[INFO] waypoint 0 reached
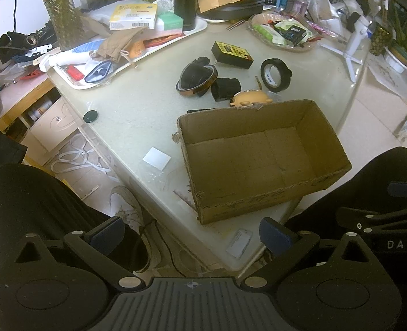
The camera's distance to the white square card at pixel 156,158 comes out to 33.7 centimeters.
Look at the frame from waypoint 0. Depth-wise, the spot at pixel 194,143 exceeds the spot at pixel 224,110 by 4.9 centimeters.
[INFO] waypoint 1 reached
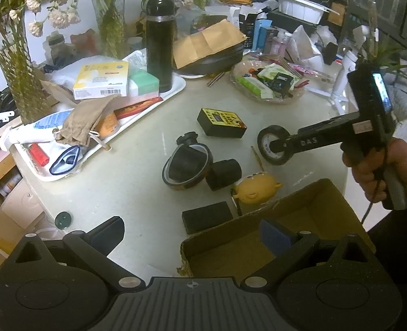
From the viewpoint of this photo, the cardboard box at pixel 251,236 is 28.8 centimeters away.
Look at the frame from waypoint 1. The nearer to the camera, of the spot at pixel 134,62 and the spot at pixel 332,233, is the spot at pixel 332,233.
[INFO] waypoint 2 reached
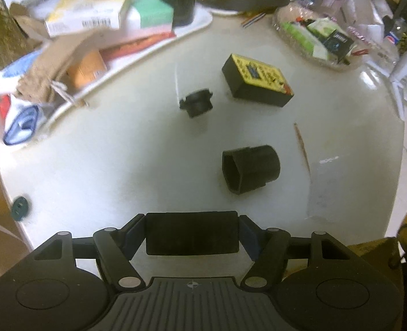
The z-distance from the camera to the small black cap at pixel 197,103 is 22.6 centimeters.
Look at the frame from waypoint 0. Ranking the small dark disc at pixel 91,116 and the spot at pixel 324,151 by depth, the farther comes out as the small dark disc at pixel 91,116.
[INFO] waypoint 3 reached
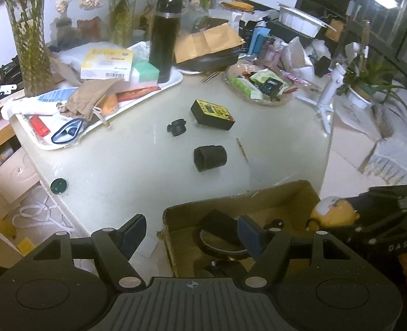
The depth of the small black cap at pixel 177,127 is 40.3 centimeters.
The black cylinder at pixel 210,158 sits 35.6 centimeters from the camera.
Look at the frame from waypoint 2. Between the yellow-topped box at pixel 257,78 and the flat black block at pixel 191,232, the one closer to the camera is the flat black block.
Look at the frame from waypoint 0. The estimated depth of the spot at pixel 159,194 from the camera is 30.9 centimeters.
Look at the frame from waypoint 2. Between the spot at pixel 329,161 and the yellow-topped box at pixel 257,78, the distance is 14.3 centimeters.
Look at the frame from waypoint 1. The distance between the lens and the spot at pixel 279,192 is 35.4 centimeters.
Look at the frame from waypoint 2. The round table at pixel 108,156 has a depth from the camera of 22.2 centimeters.
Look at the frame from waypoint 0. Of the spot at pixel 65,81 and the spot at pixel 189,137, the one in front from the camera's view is the spot at pixel 189,137.
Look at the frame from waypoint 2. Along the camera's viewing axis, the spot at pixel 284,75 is 30.8 centimeters out.
